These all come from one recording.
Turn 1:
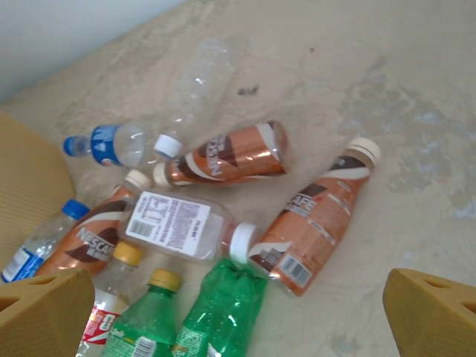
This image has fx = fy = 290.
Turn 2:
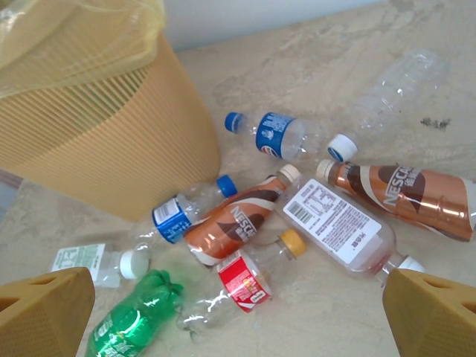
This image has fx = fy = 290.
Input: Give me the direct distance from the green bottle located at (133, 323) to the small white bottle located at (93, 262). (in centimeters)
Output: approx. 12.7 centimetres
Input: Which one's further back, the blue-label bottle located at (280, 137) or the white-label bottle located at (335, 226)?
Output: the blue-label bottle
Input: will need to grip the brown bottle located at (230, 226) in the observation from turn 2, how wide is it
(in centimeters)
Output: approx. 4.9 centimetres
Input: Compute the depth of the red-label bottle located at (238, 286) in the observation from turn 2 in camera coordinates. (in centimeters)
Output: approx. 29.7 centimetres
